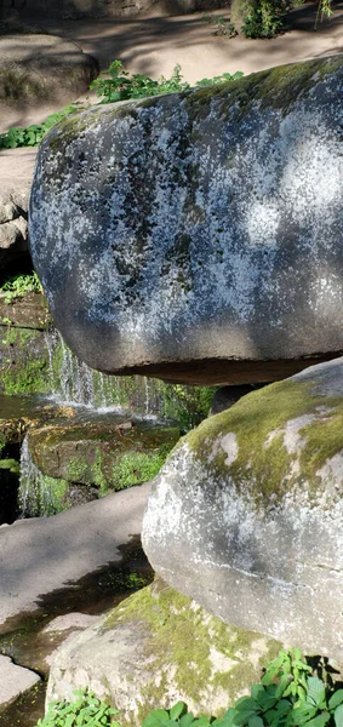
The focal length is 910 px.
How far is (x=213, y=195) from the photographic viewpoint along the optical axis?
228 cm

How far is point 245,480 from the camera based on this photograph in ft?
5.60

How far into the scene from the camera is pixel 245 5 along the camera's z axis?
40.5 ft

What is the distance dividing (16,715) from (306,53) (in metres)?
10.6

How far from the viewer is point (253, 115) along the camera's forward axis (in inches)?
87.6

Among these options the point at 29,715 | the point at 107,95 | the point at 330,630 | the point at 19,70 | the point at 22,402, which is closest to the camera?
the point at 330,630

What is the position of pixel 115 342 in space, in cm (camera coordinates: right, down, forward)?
(-15, -6, 243)

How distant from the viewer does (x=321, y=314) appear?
7.27ft

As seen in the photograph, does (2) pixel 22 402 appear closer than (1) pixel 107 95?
Yes

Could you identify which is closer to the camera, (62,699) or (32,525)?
(62,699)

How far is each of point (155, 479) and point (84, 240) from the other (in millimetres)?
781

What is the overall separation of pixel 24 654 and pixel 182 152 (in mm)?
1563

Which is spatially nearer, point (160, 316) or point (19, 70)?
point (160, 316)

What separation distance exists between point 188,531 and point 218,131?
104cm

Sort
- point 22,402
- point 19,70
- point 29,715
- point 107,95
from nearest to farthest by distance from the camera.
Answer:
1. point 29,715
2. point 22,402
3. point 107,95
4. point 19,70

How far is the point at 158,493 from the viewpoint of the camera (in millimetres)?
1871

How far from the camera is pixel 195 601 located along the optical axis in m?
1.94

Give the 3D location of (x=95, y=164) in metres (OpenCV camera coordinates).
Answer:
(-0.20, -0.53, 2.40)

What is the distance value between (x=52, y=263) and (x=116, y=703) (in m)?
1.14

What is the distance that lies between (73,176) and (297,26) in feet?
36.9

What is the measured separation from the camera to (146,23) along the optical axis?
13.8 m

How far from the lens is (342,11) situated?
13195mm

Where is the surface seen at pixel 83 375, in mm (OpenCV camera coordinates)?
(-682, 89, 6980)
